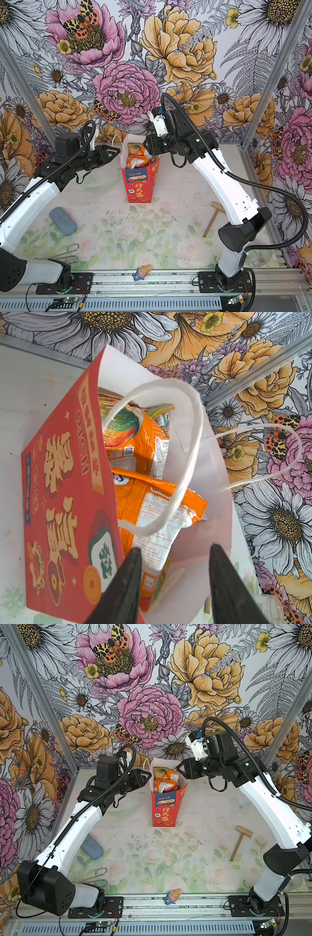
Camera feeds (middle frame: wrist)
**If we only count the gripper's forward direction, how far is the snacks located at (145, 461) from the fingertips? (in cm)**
Roughly 15.3 cm

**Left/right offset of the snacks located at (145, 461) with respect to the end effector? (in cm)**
Left by 3.6 cm

